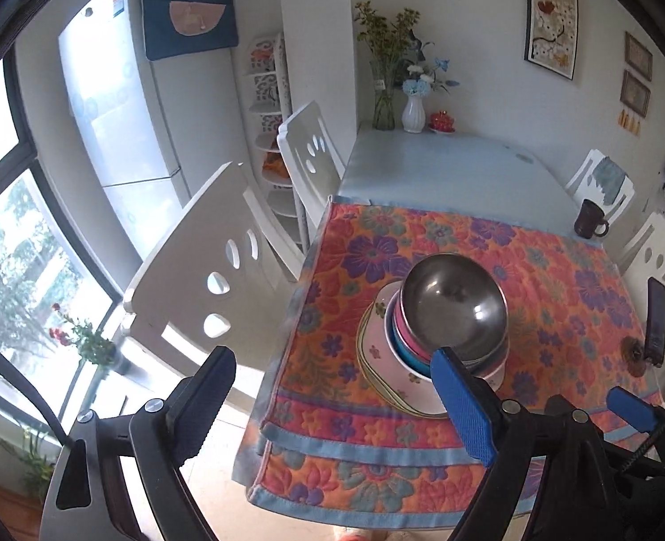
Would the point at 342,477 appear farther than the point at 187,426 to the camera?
Yes

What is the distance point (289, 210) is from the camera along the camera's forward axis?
4.266ft

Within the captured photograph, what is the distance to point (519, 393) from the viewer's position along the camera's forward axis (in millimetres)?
278

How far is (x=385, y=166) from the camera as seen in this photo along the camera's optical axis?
730 millimetres

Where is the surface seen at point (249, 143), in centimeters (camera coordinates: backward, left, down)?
(-117.2, 40.0, -61.2)

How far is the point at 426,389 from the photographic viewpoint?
264 mm

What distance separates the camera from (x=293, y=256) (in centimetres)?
59.2

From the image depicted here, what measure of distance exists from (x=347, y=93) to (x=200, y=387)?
0.99 meters

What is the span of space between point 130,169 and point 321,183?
72.6cm

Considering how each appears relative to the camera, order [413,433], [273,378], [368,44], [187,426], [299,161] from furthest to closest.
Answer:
[368,44]
[299,161]
[273,378]
[413,433]
[187,426]

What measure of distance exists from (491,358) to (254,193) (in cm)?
45.8

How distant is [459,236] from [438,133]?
0.70 m

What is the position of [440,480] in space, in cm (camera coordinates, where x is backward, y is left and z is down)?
(-22.1, -12.2, 23.5)

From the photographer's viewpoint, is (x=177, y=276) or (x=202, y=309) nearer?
(x=177, y=276)

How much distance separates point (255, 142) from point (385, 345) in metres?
1.11

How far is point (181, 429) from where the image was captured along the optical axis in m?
0.07

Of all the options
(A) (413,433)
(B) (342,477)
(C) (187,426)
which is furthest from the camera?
(A) (413,433)

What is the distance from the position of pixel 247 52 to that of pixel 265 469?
1.32 m

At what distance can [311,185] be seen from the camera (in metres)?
0.65

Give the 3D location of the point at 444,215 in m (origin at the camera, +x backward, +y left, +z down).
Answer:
(-0.545, -0.241, -0.118)

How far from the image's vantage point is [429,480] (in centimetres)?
22.3

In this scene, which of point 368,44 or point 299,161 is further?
point 368,44

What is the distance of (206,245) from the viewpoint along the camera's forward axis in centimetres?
36.0
